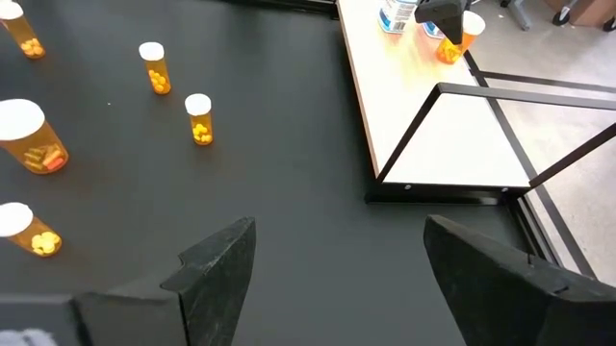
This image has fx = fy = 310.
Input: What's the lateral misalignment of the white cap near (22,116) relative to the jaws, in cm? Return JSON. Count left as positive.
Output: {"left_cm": 27.6}
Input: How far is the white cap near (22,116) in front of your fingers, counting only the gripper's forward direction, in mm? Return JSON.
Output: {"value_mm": 189}
